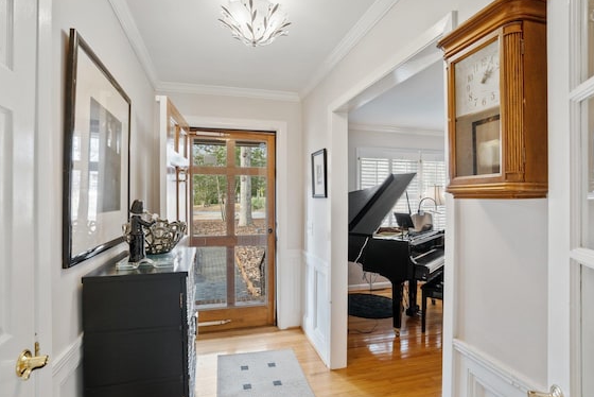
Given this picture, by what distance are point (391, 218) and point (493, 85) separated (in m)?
4.16

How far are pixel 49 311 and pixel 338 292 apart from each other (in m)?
2.02

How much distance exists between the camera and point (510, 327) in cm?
105

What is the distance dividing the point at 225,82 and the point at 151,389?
2.61 meters

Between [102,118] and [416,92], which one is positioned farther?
[416,92]

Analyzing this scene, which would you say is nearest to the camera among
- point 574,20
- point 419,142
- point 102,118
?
point 574,20

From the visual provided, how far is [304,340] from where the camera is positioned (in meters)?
3.16

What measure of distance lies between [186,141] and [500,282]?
8.78 ft

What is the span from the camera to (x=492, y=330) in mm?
1123

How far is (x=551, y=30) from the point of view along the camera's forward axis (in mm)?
707

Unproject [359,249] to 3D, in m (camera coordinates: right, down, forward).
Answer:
(0.70, 0.58, 3.49)

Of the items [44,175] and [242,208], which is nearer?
[44,175]

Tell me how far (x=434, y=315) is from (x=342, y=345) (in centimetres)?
178

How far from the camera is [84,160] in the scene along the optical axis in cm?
129

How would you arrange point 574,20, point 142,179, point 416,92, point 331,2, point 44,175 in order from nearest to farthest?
point 574,20 → point 44,175 → point 331,2 → point 142,179 → point 416,92

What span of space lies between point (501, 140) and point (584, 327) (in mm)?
475

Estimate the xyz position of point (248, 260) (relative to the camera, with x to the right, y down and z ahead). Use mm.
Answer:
(-549, 703, 3506)

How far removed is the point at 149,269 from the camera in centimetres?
141

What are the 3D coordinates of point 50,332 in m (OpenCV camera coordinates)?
(-0.83, 0.45, 1.04)

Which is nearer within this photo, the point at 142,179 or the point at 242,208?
the point at 142,179

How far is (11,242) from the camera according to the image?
83 cm

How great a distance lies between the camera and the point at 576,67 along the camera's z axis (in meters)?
0.64

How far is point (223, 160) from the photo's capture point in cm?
338
